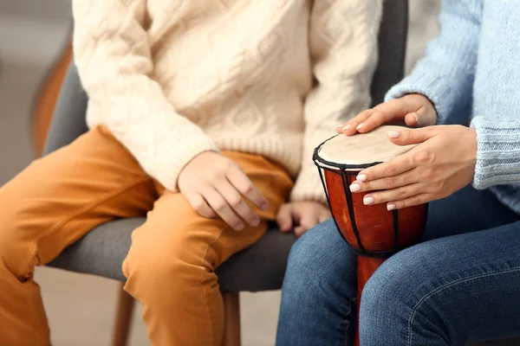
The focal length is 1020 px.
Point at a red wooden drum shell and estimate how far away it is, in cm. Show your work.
Position in the image: (372, 218)
Endpoints: (327, 190), (417, 241)
Size in pixels = √((417 - 327)² + (241 - 190)²) = 103 px
Actual size ≈ 13.7 cm
Depth = focal length · actual size / size in pixels = 1020 · 13.7 / 103 = 135.7 cm
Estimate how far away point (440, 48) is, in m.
1.538
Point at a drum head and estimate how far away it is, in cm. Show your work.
Position in the image: (360, 150)
Endpoints: (315, 158), (416, 144)
Size in pixels = √((416 - 315)² + (158 - 144)²) = 102 px
Actual size ≈ 13.3 cm
Depth = focal length · actual size / size in pixels = 1020 · 13.3 / 102 = 133.0 cm
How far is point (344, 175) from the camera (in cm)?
130.4
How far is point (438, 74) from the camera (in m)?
1.496
